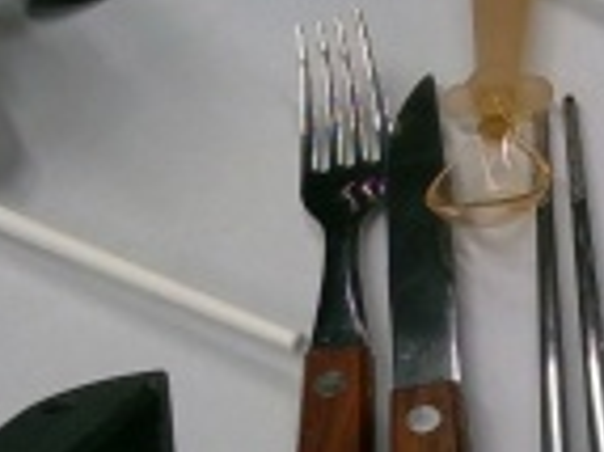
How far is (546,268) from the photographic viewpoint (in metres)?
0.18

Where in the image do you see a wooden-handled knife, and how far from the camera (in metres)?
(420, 289), 0.184 metres

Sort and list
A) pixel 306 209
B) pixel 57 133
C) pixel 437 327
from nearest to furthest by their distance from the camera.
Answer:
pixel 437 327, pixel 306 209, pixel 57 133

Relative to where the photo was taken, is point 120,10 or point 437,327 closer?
point 437,327

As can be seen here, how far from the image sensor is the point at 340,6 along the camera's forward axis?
295 mm

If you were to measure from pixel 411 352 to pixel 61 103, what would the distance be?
0.16 metres

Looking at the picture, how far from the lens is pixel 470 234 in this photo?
200 mm

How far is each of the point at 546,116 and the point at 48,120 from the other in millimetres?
148

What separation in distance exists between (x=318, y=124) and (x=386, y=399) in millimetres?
96

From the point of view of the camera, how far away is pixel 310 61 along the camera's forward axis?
10.81 inches

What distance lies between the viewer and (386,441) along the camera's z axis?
165 millimetres

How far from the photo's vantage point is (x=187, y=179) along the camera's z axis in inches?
9.83

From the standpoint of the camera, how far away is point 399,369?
0.17m

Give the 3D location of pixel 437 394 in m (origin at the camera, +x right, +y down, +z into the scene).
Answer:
(0.024, 0.030, 0.159)

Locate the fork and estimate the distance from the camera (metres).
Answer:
[331, 251], 0.204 metres

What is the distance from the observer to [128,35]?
31.8 centimetres

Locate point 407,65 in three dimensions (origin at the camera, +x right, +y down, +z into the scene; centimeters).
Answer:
(3.0, -4.4, 25.9)

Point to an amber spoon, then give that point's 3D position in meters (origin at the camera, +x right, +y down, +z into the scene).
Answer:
[496,61], at (0.049, -0.041, 0.231)

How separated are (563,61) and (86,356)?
0.450 ft

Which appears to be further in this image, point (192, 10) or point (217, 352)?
point (192, 10)
